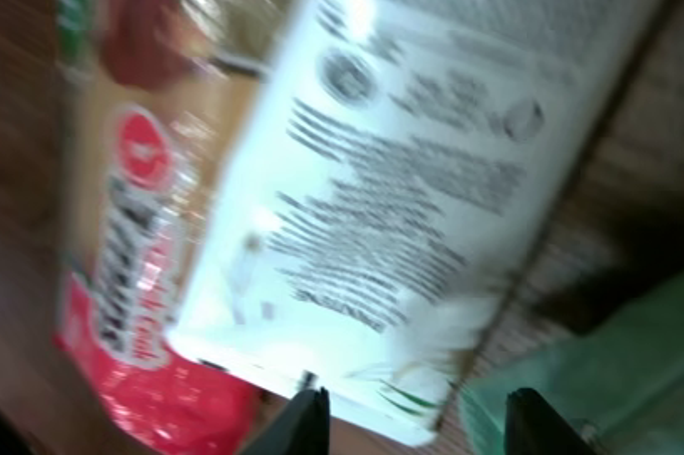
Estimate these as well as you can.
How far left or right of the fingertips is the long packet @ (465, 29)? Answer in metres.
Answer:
Right: 0.007 meters.
